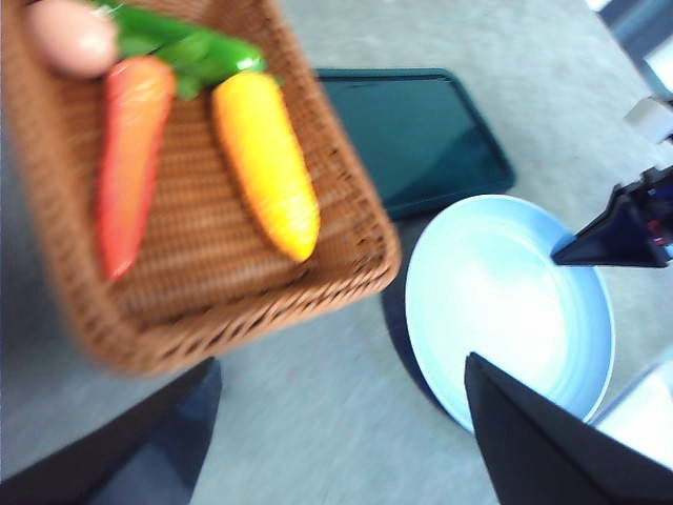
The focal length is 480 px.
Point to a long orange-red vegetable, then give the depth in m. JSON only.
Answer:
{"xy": [128, 157], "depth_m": 0.285}

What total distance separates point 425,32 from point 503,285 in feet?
1.145

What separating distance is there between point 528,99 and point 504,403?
64.7cm

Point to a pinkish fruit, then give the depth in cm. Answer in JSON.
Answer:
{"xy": [72, 36], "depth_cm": 29.6}

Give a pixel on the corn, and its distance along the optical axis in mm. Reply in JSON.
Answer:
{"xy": [267, 164], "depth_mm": 320}

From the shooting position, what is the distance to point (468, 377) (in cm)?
11.7

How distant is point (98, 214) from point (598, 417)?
0.439 m

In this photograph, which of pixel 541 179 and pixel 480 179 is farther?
pixel 541 179

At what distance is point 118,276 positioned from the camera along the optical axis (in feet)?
0.875

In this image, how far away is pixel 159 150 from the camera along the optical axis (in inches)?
13.09

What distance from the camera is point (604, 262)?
1.341 ft

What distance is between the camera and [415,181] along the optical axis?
0.459 m

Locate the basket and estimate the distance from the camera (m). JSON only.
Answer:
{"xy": [358, 225], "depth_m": 0.332}

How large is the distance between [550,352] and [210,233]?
321 mm

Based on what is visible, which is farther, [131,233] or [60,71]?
[60,71]

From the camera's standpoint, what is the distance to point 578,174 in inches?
24.72

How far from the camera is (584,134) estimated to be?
2.250 ft

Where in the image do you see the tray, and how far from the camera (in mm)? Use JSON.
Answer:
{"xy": [415, 130], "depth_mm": 496}

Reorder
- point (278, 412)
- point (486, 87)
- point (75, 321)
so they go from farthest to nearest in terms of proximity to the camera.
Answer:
point (486, 87)
point (278, 412)
point (75, 321)

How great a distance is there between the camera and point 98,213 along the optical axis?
0.273m

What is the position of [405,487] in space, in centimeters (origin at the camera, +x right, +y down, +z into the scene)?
(4.1, 15.7, 32.2)

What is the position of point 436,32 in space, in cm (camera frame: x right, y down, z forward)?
(12.0, -28.6, 62.0)
